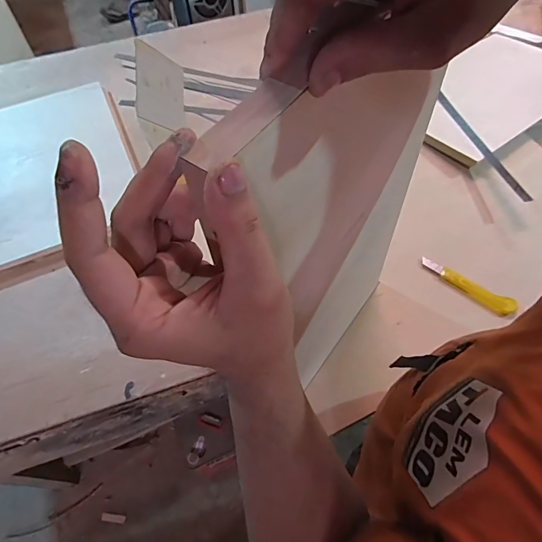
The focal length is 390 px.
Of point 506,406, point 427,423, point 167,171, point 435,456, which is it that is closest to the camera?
point 167,171

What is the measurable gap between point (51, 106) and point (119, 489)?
3.905 feet

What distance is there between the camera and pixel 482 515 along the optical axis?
21.4 cm

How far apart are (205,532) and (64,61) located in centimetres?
154.6

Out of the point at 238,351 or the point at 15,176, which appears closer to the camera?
the point at 238,351

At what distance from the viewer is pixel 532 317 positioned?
328 mm

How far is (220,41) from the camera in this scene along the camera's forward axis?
1.29 meters

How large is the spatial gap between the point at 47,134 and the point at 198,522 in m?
1.26

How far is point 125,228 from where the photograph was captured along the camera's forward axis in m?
0.19

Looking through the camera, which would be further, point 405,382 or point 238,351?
point 405,382

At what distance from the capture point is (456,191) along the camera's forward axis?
2.949 ft

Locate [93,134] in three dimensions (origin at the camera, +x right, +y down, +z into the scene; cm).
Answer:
(-46.0, -35.2, 101.4)

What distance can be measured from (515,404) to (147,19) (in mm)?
2647

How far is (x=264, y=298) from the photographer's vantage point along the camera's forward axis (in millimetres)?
185

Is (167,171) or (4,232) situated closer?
(167,171)

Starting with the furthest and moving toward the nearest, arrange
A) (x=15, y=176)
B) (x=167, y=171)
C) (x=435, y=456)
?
(x=15, y=176) > (x=435, y=456) > (x=167, y=171)

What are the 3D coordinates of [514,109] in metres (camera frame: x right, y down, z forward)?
(0.661, -0.438, 1.078)

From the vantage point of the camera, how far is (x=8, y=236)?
2.835 feet

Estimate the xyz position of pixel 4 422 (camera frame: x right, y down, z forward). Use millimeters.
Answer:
(-464, 264, 679)

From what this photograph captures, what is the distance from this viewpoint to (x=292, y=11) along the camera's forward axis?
0.18 meters

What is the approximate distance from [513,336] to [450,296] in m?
0.46

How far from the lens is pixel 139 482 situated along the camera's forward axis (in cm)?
131.0

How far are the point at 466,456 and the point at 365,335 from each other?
1.612 feet
